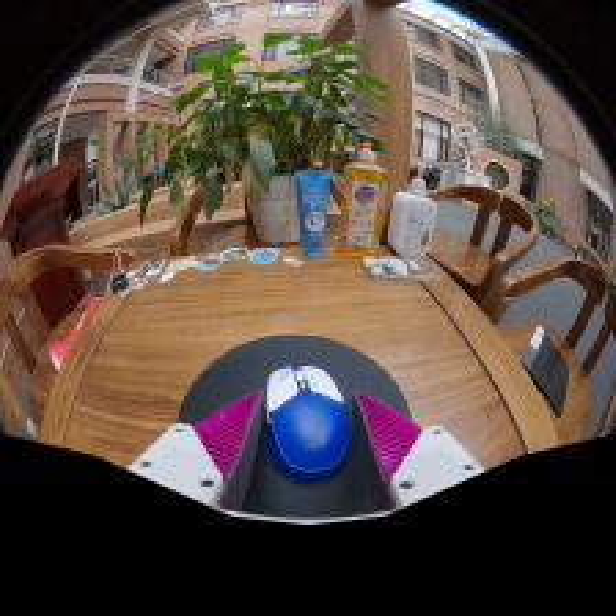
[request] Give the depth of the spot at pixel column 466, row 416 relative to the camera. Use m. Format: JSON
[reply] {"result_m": 0.186}
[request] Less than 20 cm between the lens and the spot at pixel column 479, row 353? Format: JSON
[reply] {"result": false}
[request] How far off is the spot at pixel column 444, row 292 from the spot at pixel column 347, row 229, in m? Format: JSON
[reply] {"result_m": 0.205}
